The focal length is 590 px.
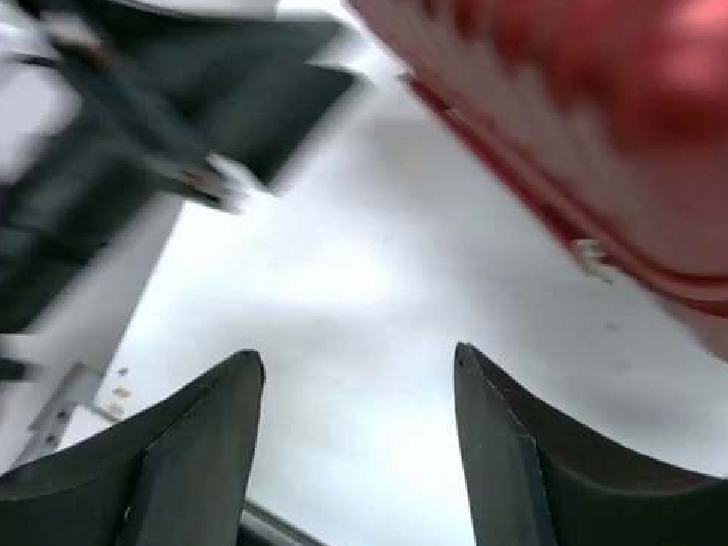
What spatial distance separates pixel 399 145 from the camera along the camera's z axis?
1.811 ft

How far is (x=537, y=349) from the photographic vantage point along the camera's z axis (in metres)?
0.398

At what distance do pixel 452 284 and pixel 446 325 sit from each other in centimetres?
3.4

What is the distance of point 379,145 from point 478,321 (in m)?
0.218

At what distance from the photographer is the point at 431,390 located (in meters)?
0.432

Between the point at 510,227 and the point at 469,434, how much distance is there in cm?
33.9

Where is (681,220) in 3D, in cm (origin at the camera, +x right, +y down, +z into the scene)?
(10.5, -1.8, 19.3)

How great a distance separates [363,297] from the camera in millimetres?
504

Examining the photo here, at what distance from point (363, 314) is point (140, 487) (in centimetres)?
42.2

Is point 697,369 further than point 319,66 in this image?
Yes

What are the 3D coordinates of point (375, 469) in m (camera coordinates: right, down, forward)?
(0.008, 0.145, 0.433)

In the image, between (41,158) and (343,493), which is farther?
(343,493)

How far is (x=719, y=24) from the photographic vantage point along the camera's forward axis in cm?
15.4

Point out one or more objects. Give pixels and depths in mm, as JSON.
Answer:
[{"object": "luggage", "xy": [613, 88], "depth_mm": 172}]

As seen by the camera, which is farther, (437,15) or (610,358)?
(610,358)

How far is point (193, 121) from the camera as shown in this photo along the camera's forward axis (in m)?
0.234

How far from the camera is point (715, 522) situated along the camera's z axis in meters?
0.040

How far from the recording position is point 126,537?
7.2 centimetres
